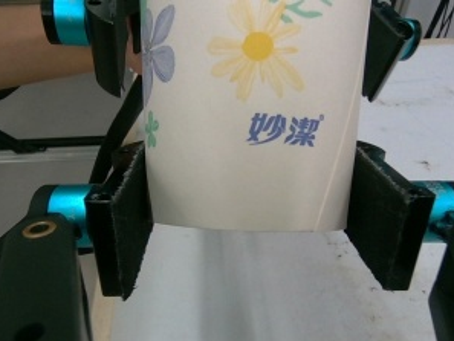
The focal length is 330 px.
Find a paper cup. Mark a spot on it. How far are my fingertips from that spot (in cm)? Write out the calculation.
Where the fingertips would meet: pixel (244, 202), depth ≈ 11.2 cm
Paper cup: pixel (252, 74), depth ≈ 6.9 cm
Ahead = object depth − fingertip depth = 6.9 − 11.2 = -4.3 cm
Right of the fingertips ≈ -0.2 cm
Down from the fingertips ≈ -2.9 cm
Distance = √(ahead² + right² + down²) = √((-4.3)² + (-0.2)² + (-2.9)²) = 5.2 cm
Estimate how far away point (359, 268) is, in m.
0.209
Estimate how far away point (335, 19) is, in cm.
6.9
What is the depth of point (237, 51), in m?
0.068
